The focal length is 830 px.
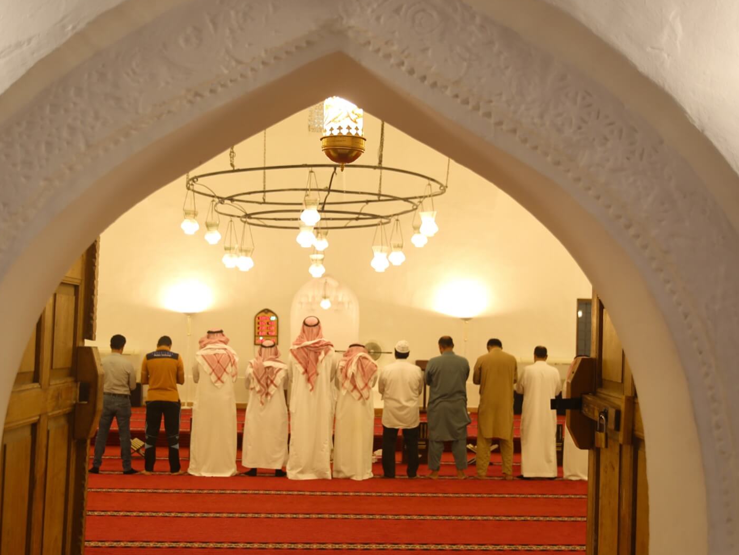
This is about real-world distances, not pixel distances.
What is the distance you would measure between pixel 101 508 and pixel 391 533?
192cm

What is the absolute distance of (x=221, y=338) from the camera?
6.95 metres

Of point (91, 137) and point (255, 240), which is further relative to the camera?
point (255, 240)

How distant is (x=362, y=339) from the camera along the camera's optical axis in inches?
422

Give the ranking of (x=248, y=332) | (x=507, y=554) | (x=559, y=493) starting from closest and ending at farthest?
(x=507, y=554), (x=559, y=493), (x=248, y=332)

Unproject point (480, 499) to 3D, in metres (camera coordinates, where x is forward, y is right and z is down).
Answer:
(6.09, 0.80, 1.61)

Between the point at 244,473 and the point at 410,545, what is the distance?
2582 mm

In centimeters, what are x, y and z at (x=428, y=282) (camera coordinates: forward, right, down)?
(1078, 76, 6)

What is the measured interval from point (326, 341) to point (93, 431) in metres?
4.15

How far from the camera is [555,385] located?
7.17 m

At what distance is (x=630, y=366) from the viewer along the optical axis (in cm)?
215

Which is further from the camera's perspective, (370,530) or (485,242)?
(485,242)

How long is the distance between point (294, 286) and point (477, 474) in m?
4.45

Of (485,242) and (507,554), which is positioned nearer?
(507,554)

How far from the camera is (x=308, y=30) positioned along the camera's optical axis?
1.74 metres

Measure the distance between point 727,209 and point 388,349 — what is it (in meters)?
9.10

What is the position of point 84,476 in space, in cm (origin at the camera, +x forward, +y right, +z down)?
(293, -103, 72)

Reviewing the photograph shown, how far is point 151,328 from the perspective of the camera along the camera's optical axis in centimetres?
1053

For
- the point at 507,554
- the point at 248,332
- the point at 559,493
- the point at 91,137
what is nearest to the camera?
the point at 91,137

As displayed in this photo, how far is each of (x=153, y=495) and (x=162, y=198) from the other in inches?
214

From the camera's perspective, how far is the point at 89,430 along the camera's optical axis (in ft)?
9.25

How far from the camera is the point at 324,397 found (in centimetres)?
691

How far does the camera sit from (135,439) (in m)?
7.85
